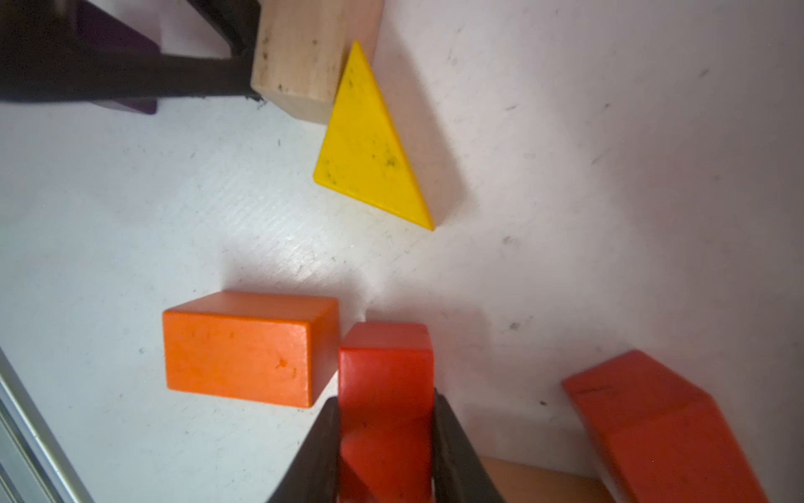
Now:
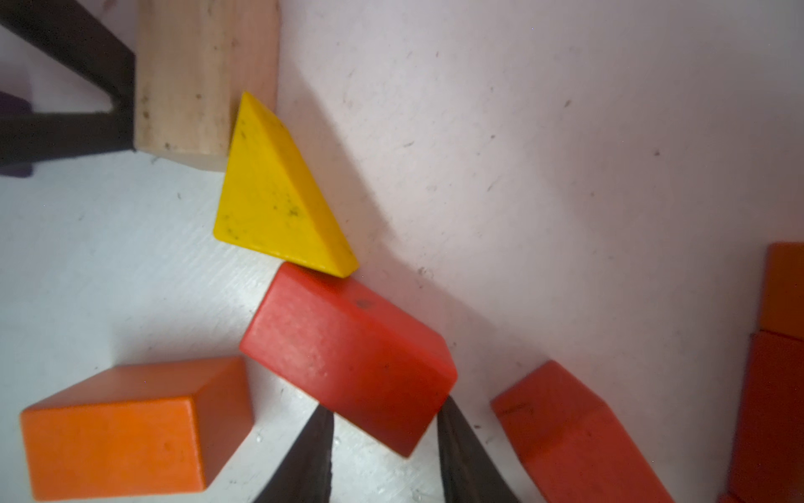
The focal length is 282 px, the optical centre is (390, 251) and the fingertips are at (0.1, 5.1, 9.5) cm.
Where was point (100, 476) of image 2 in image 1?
[222, 378]
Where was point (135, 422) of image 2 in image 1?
[255, 337]
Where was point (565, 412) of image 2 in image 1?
[657, 399]
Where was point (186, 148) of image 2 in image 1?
[296, 91]
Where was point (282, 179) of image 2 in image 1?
[383, 128]
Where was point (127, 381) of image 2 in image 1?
[241, 302]
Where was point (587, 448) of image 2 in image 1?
[681, 438]
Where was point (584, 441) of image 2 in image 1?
[679, 430]
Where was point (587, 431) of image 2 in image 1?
[684, 420]
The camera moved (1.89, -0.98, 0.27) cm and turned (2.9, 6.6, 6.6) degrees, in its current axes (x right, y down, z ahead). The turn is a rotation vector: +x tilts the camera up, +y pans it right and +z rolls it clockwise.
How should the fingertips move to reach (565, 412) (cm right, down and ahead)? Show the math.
Same point in image 1: (657, 399)
Lens distortion: small
With the camera's turn undone = (657, 399) rotated by (-2.9, -6.6, -6.6) degrees = (621, 374)
Disparity in x = 621 - 565 = 56 px
Pixels from centre = 621 - 390 = 231 px
Depth = (focal length * move right - pixels from centre * move ahead) / disparity = (282 * 1.89 - 231 * 0.27) / 56 = (532.98 - 62.37) / 56 = 470.61 / 56 = 8.4 cm
Right of the camera: about 5.3 cm
Down from the camera: about 4.5 cm
From the fingertips = (right, down, depth) - fingertips = (5.3, 4.5, 8.4) - (0.1, 5.1, 9.5) = (5.2, -0.6, -1.1) cm
Would the fingertips close on that exact spot? no
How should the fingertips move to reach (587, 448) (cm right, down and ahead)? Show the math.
Same point in image 1: (681, 438)
Lens distortion: small
With the camera's turn undone = (681, 438) rotated by (-2.9, -6.6, -6.6) degrees = (646, 407)
Disparity in x = 646 - 587 = 59 px
Pixels from centre = 646 - 390 = 256 px
Depth = (focal length * move right - pixels from centre * move ahead) / disparity = (282 * 1.89 - 256 * 0.27) / 59 = (532.98 - 69.12) / 59 = 463.86 / 59 = 7.9 cm
Right of the camera: about 5.5 cm
Down from the camera: about 5.1 cm
From the fingertips = (right, down, depth) - fingertips = (5.5, 5.1, 7.9) - (0.1, 5.1, 9.5) = (5.4, 0.0, -1.6) cm
Would the fingertips close on that exact spot? no
